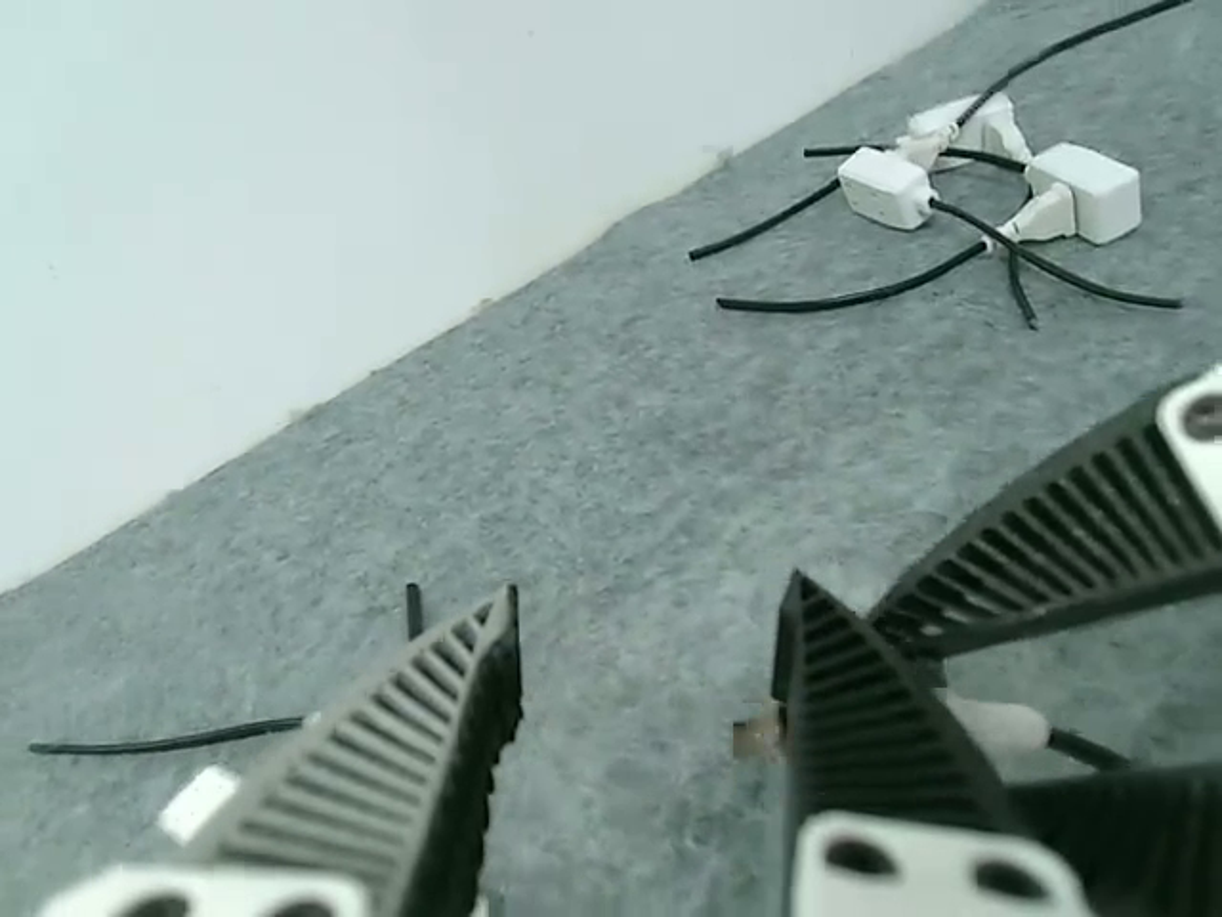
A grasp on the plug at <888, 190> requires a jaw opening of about 3.3 centimeters.
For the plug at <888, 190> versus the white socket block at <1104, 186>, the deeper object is the plug.
